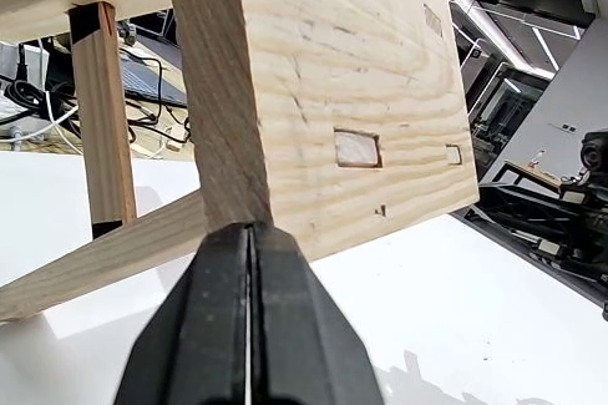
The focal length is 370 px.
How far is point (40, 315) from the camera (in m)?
0.26
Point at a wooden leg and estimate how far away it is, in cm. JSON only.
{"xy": [166, 234], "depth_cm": 13.2}
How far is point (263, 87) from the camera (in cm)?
10.3
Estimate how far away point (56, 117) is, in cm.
49.2
